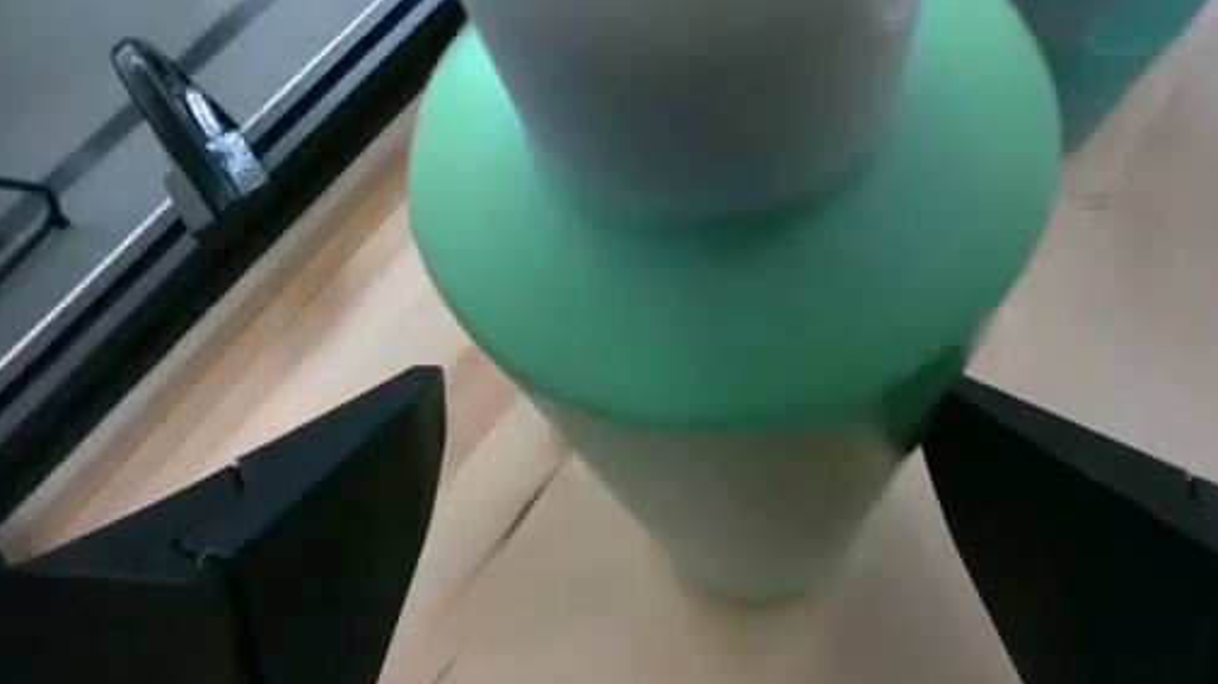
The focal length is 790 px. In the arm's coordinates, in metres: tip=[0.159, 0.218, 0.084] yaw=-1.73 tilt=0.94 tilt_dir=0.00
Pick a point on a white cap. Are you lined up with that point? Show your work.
White cap: at (689, 25)
Spot straight below the gripper: (688, 421)
Error right in the picture: about 0.011 m
Error up in the picture: about -0.008 m (measured parallel to the ground, though from here the point appears above the landing spot)
Picture right, in the arm's axes = (cos(yaw), sin(yaw)) = (cos(-1.73), sin(-1.73)) = (-0.159, -0.987)
Picture up, in the arm's axes = (-sin(yaw), cos(yaw)) = (0.987, -0.159)
Move = error right * picture right + error up * picture up = 0.011 * (-0.159, -0.987) + (-0.008) * (0.987, -0.159) = (-0.010, -0.010) m
New position = tip + move = (0.159, 0.218) + (-0.010, -0.010) = (0.149, 0.208) m
Distance to move = sqrt((-0.010)^2 + (-0.010)^2) = 0.014 m
Lined up (within 0.02 m)? 0.014 < 0.02, so yes
